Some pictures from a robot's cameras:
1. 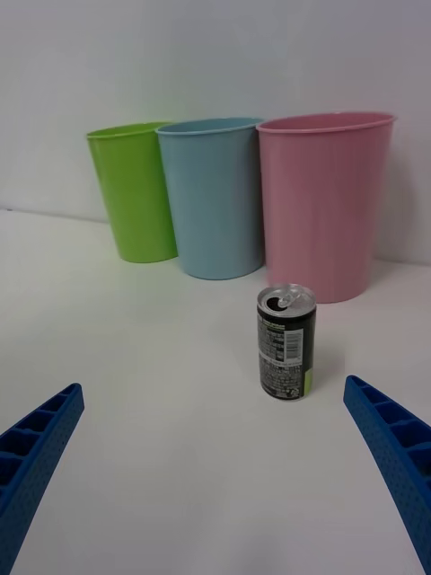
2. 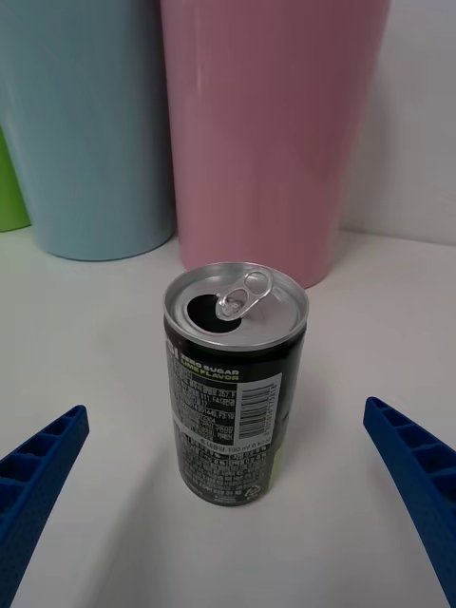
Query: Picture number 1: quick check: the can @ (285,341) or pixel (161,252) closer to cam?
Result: the can @ (285,341)
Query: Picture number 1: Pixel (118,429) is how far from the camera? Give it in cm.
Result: 33.7 cm
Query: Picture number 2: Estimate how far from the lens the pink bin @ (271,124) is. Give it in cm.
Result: 23.9 cm
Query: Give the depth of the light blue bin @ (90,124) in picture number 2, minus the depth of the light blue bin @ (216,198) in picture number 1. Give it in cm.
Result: -20.5 cm
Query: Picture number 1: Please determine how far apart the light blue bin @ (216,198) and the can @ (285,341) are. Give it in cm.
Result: 26.2 cm
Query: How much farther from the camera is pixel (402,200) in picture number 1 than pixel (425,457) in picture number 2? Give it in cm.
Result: 39.2 cm
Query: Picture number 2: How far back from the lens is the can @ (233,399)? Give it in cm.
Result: 12.8 cm
